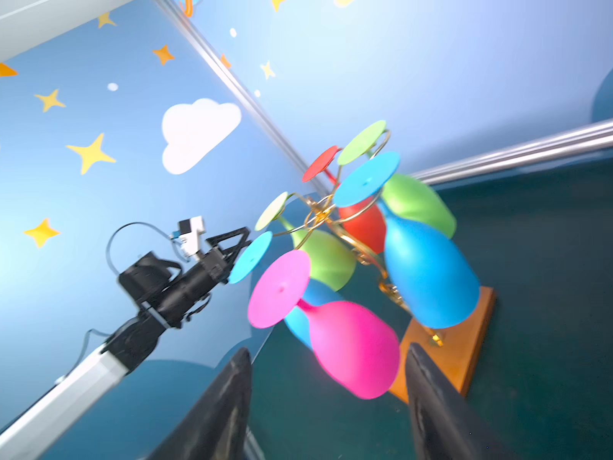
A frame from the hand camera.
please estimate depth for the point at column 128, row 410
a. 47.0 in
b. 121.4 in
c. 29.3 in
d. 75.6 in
c
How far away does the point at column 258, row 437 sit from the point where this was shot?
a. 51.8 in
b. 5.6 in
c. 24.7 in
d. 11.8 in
c
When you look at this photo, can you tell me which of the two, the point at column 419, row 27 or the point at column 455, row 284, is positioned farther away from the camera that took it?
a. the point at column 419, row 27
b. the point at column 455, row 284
a
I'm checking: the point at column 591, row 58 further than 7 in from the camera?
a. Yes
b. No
a
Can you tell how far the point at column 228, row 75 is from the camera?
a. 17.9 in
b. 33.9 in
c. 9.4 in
b
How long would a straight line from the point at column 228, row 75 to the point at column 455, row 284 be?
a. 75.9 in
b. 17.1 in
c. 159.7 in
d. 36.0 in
d
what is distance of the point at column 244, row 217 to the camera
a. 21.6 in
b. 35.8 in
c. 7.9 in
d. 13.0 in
b
